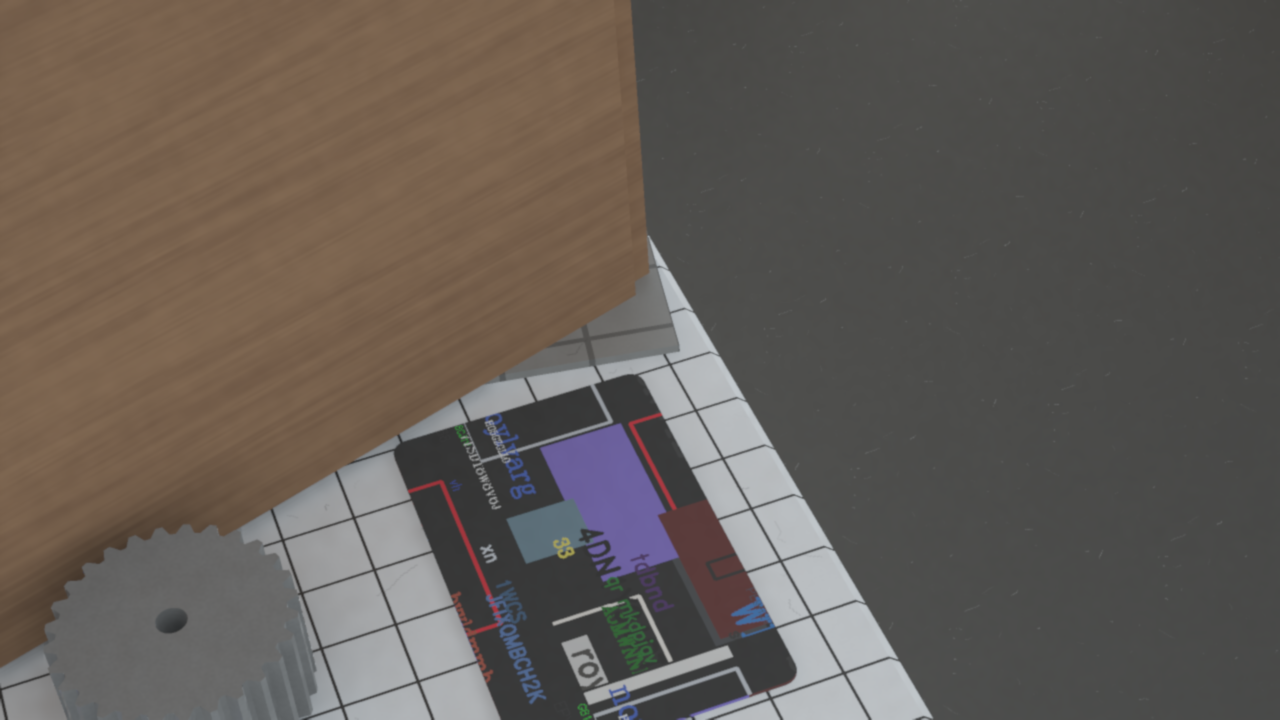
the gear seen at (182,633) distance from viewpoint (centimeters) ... 40.4
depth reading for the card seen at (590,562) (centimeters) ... 43.9
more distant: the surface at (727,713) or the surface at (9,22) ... surface at (727,713)
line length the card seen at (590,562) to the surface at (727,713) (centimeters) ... 4.4
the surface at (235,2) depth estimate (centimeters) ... 37.7
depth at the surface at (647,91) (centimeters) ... 205.1
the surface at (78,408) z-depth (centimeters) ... 40.4
